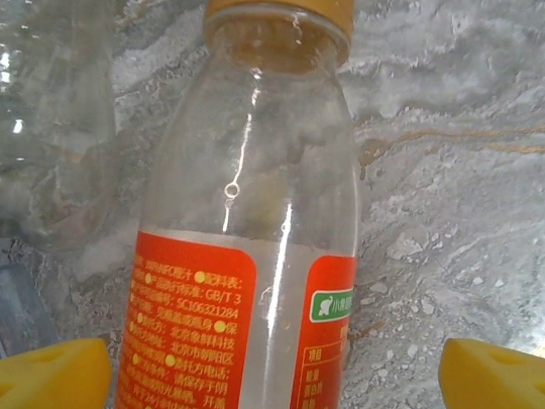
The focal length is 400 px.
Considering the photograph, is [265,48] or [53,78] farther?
[53,78]

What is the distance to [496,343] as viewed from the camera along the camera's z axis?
129mm

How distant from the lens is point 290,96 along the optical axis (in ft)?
0.32

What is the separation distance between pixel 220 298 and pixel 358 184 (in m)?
0.07

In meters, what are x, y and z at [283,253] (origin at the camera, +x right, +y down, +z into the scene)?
(0.002, 0.010, 0.082)

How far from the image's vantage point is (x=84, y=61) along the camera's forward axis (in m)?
0.14

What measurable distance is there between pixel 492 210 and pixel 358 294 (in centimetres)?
5.1

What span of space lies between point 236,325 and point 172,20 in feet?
0.36

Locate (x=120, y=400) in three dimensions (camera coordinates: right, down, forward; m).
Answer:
(-0.035, 0.045, 0.089)

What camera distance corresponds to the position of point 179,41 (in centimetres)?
13.9

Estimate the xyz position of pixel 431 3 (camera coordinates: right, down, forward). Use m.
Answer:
(0.052, -0.065, 0.130)

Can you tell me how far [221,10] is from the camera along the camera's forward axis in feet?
0.32

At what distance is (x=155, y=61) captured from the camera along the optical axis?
5.50 inches

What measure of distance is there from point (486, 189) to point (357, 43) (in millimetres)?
64

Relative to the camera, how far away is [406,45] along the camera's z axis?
0.429 ft

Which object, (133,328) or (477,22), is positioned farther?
(477,22)

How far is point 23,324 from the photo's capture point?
0.15 metres

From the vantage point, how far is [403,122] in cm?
13.1

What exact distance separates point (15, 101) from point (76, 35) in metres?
0.03

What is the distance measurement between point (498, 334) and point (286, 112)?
102 millimetres

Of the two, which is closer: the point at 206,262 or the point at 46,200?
the point at 206,262
